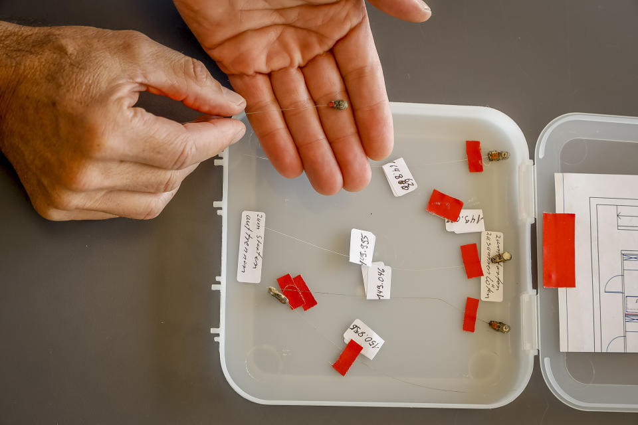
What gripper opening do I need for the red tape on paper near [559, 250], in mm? ~19 mm
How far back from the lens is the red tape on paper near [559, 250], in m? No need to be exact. ~0.38 m
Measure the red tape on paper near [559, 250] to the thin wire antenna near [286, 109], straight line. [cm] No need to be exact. ~18 cm
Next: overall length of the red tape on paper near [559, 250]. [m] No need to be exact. ~0.04 m
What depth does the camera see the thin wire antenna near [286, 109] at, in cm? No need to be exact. ~36 cm
